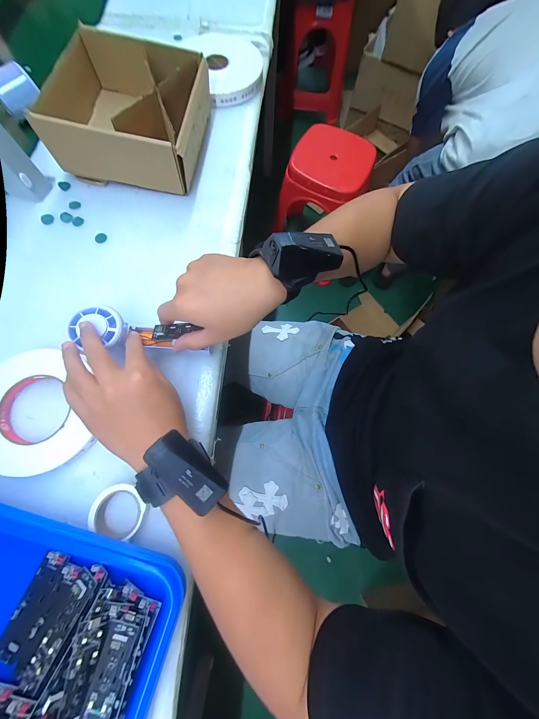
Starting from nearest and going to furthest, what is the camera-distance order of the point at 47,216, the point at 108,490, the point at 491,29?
the point at 108,490, the point at 47,216, the point at 491,29

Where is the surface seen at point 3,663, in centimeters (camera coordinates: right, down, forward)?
(-23.9, 27.4, 23.1)

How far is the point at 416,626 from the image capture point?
18.7 cm

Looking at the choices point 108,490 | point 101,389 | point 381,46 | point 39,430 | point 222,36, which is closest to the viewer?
point 101,389

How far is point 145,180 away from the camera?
0.375 metres

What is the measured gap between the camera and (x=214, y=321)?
0.247 meters

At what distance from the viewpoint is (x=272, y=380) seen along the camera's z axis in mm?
530

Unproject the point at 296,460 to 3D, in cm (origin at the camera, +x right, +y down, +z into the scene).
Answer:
(4.7, 17.7, 44.8)

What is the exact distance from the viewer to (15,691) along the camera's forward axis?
21.9 centimetres

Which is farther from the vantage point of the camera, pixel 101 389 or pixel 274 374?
pixel 274 374

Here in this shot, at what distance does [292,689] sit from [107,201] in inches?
23.07

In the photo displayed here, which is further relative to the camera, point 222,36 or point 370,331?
point 370,331

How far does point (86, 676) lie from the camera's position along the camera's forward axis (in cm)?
21.8

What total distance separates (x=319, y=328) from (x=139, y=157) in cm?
40.1

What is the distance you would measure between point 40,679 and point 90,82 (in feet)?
2.446

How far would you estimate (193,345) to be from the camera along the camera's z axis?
0.273 metres

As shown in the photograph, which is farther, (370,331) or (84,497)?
(370,331)

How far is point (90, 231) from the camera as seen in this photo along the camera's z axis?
1.228 ft

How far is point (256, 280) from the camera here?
0.799 feet

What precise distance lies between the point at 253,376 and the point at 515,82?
0.773m

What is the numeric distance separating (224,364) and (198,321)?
3.91 inches

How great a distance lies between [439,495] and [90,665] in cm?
32.7

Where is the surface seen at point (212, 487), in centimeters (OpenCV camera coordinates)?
(-4.7, 10.5, 20.9)
